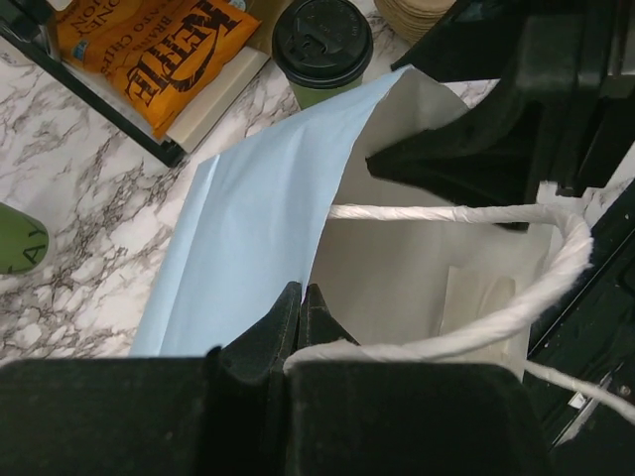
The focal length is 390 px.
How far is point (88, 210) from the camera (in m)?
0.448
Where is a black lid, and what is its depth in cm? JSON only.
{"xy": [322, 37], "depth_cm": 33.3}
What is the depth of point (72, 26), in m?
0.446
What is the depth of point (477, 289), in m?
0.230
